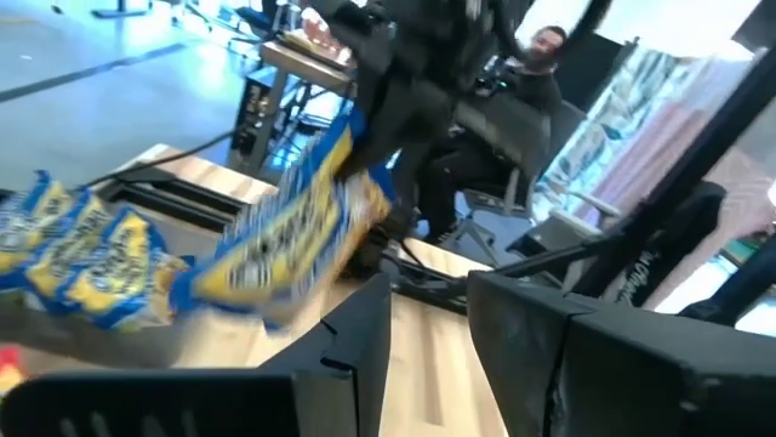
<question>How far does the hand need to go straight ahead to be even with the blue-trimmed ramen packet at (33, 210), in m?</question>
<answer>0.248 metres.</answer>
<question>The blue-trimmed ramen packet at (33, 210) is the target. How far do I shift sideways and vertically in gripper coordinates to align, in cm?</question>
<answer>Left: 34.8 centimetres, down: 5.9 centimetres.</answer>
